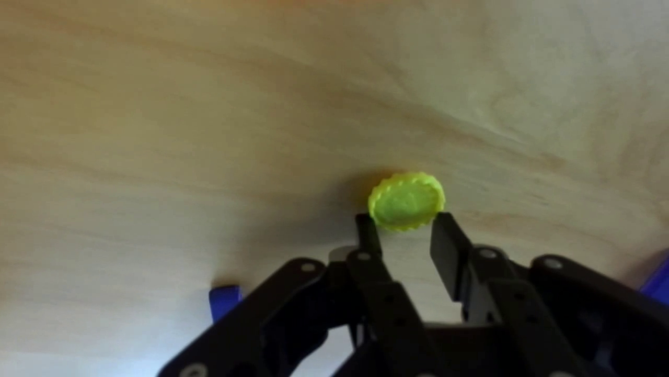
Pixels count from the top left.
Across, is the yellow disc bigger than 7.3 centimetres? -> nope
